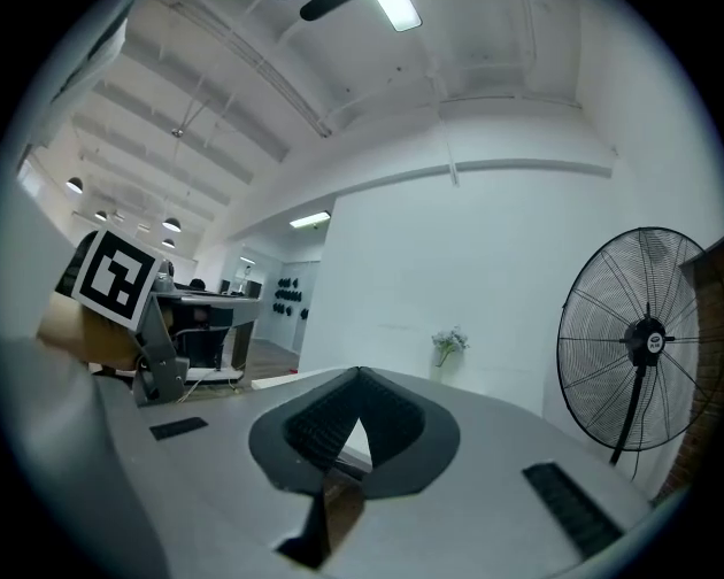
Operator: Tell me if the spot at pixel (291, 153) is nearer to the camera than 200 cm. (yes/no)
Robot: No.
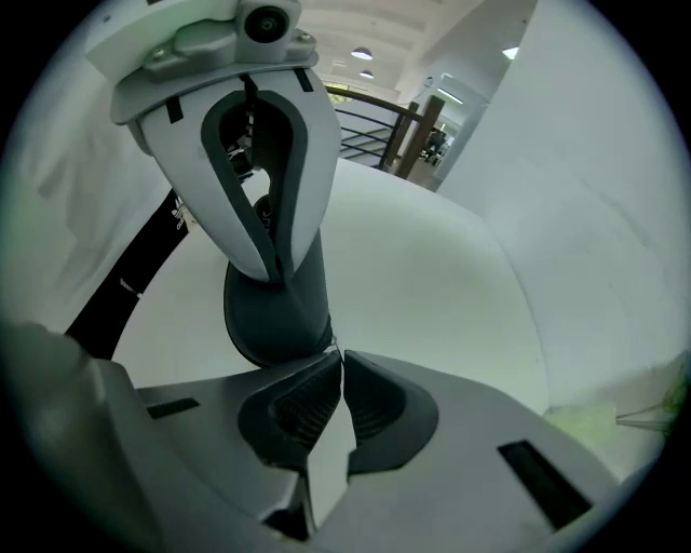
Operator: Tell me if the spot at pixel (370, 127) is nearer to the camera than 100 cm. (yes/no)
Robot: No.
